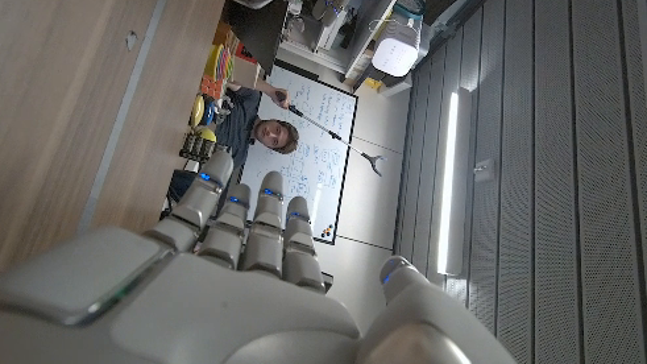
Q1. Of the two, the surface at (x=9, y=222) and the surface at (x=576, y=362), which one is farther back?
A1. the surface at (x=576, y=362)

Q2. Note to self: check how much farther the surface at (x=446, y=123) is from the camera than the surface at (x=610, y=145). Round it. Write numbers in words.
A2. one hundred seven centimetres

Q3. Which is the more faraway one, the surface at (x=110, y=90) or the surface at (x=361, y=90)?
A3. the surface at (x=361, y=90)

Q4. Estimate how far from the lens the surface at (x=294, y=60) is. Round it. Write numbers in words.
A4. two hundred fifty-two centimetres

